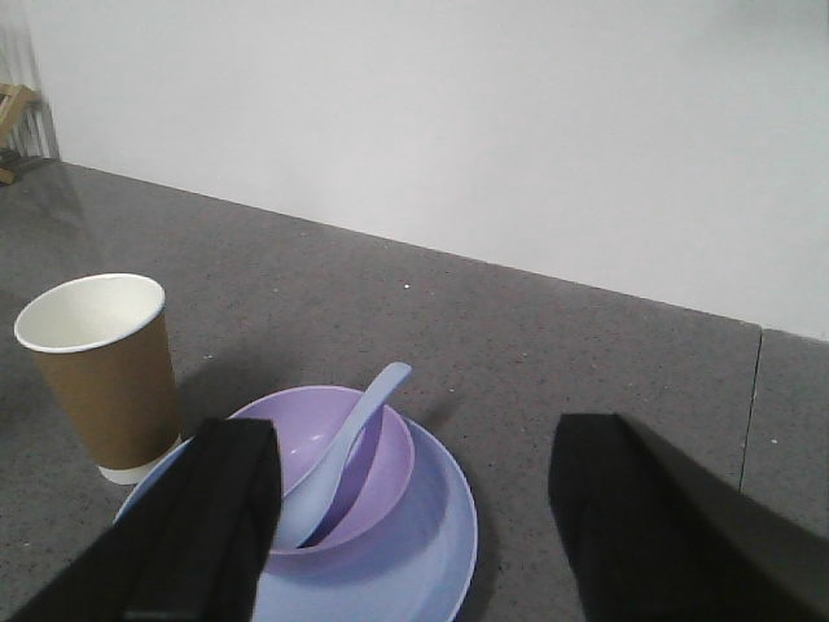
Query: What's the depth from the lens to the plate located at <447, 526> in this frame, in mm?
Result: About 413 millimeters.
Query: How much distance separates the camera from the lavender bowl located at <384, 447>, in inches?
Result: About 17.5 inches.
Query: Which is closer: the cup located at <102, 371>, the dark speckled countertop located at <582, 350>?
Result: The cup.
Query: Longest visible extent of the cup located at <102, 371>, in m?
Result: About 0.138 meters.
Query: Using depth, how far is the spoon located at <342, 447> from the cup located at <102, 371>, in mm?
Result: About 157 millimeters.
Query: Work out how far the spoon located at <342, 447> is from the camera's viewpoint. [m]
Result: About 0.428 meters.
